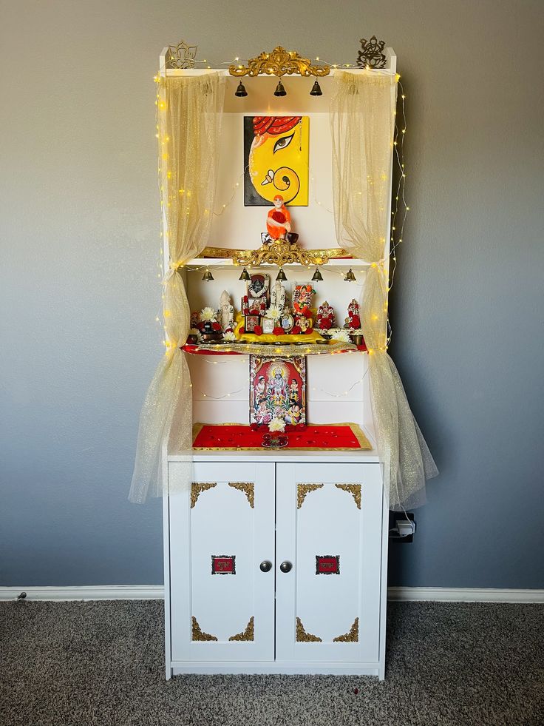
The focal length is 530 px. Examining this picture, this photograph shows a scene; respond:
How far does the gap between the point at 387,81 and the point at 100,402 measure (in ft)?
6.08

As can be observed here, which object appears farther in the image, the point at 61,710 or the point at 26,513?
the point at 26,513

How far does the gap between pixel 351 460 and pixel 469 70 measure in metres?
1.79

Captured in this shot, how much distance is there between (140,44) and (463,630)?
298cm

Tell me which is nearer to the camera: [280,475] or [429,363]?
[280,475]

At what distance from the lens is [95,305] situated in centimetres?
250

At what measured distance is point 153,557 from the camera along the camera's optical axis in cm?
263

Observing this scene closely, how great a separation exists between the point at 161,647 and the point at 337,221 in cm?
191

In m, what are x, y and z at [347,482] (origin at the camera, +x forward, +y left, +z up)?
(2.03, -0.29, -0.46)

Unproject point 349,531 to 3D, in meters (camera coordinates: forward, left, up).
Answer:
(2.05, -0.30, -0.65)

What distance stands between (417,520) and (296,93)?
2.01 metres

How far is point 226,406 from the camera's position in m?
2.49

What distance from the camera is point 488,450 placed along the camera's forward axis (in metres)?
2.56

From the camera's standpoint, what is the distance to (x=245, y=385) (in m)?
2.48

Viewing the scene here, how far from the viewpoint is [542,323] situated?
2506 millimetres

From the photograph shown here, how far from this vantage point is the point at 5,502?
2.59m

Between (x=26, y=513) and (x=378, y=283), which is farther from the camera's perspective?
(x=26, y=513)

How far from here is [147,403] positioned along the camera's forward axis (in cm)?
206

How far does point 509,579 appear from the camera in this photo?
2.63 meters

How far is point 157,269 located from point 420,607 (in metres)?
2.04

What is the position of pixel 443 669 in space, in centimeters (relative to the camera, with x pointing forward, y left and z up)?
(215, -69, -123)
